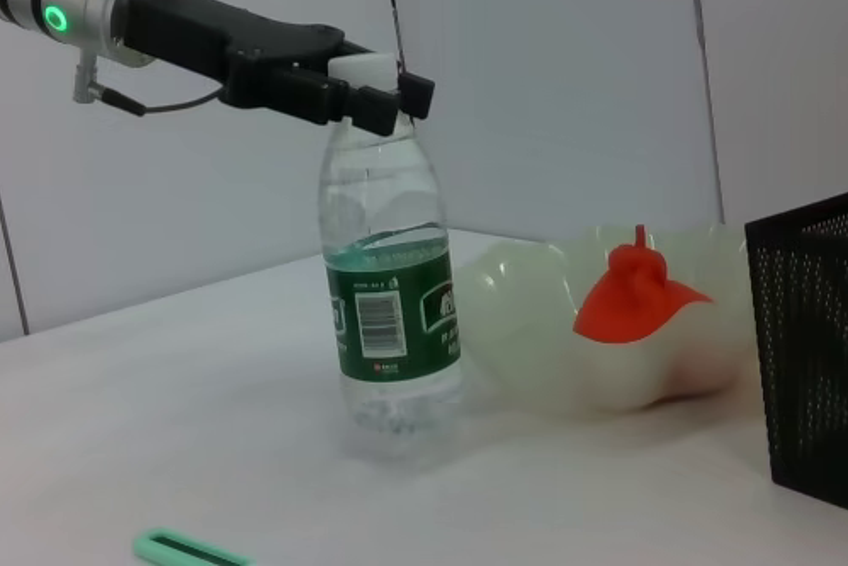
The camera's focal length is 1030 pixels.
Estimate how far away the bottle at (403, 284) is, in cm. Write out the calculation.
Real size ≈ 5.6 cm
Edges: (331, 292), (451, 279)
Size in the image = sqrt((451 - 331)^2 + (292 - 279)^2) = 121 px
Depth = focal length * real size / size in the image = 1030 * 5.6 / 121 = 47.7 cm
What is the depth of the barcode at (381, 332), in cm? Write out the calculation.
Real size ≈ 3.0 cm
Edges: (377, 294), (385, 358)
Size in the image = sqrt((385 - 377)^2 + (358 - 294)^2) = 64 px
Depth = focal length * real size / size in the image = 1030 * 3.0 / 64 = 48.3 cm
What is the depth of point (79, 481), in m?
0.535
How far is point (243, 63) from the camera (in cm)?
45.5
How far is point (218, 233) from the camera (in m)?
0.960
